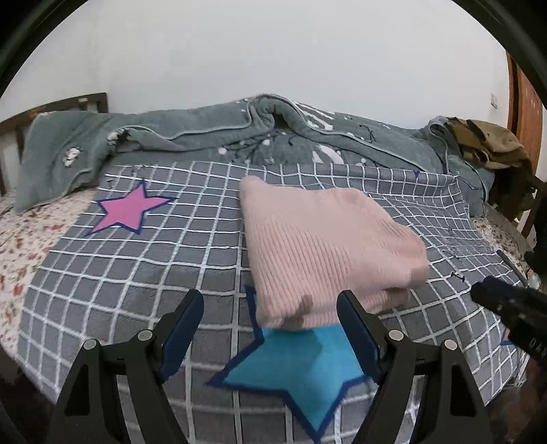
How much larger is the depth of the point at x=293, y=161 than that of the point at x=303, y=317? (in cm) Use a full sentence.
Relative to the camera, the point at x=293, y=161 is deeper than the point at x=303, y=317 by 33.5 centimeters.
Out of the point at x=381, y=318 and the point at x=178, y=70, which one is the farther away? Use a full sentence.
Of the pair the point at x=381, y=318 and the point at x=178, y=70, the one farther out is the point at x=178, y=70.
Need depth of the point at x=428, y=157 from the camera. (in cm) Use a full sentence.
The distance between the lens and the point at x=428, y=157 is 51.5 centimeters.
